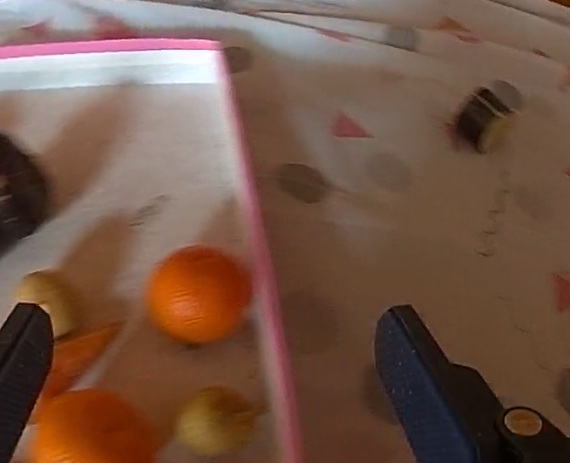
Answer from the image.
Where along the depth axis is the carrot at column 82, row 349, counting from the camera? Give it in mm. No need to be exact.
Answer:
The camera is 192 mm from the carrot at column 82, row 349.
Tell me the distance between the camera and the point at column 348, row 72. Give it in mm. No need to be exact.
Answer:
Roughly 362 mm.
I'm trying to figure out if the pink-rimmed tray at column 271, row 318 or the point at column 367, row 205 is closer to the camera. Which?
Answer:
The pink-rimmed tray at column 271, row 318 is the nearer one.
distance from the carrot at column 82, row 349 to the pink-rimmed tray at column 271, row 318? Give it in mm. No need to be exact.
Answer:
Around 73 mm.
